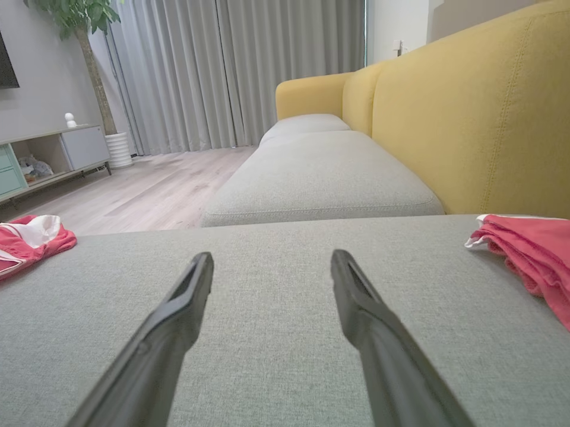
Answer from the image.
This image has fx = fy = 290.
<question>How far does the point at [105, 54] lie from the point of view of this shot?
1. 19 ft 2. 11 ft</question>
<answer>2</answer>
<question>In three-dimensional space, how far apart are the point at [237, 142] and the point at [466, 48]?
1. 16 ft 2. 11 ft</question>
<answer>2</answer>
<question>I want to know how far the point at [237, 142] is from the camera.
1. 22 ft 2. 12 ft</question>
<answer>2</answer>
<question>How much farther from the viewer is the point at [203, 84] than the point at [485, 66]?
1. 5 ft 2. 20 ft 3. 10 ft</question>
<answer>3</answer>
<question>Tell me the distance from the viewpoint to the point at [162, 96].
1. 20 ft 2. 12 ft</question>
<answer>2</answer>
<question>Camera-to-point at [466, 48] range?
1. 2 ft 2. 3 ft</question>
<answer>1</answer>
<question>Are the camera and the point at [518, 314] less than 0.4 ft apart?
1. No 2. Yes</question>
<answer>1</answer>
